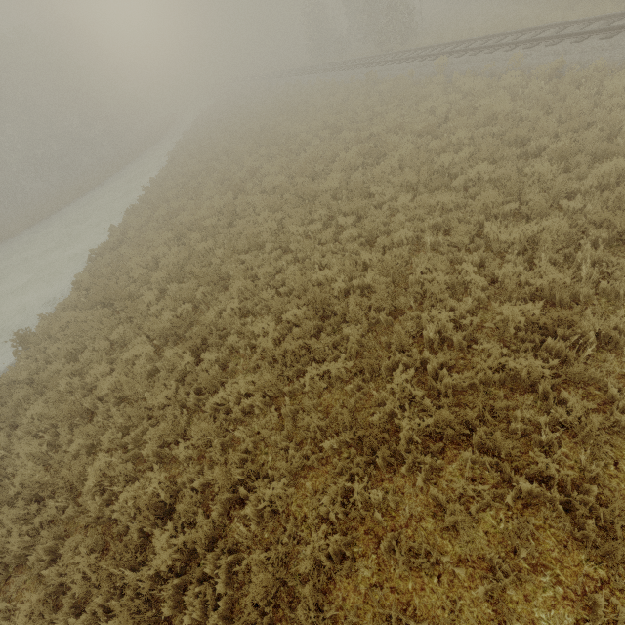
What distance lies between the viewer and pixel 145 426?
651 cm

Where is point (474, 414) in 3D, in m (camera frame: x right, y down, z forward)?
(2.20, 1.39, 4.25)

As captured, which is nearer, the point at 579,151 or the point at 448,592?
the point at 448,592

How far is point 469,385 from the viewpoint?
491 centimetres

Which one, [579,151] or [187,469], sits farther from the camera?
[579,151]

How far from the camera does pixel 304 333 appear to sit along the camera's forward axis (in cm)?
662

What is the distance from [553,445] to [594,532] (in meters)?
1.04

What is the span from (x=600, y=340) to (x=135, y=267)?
13.8 meters

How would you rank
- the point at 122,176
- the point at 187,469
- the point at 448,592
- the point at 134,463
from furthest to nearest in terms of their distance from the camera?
the point at 122,176 > the point at 134,463 > the point at 187,469 > the point at 448,592

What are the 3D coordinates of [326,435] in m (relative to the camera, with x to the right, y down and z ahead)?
(0.23, 2.03, 5.17)

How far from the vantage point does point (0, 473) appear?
7.03 meters

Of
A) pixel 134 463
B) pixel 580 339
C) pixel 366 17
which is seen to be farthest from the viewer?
pixel 366 17

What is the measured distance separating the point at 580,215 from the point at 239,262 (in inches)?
337

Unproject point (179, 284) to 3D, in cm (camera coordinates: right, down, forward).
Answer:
(-437, -91, 1024)

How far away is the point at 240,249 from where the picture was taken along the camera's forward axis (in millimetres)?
10656

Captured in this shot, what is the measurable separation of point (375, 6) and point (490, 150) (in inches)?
1167

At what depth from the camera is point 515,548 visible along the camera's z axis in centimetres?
356

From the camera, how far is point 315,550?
389 cm

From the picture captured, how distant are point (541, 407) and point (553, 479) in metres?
1.03

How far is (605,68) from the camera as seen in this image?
386 inches
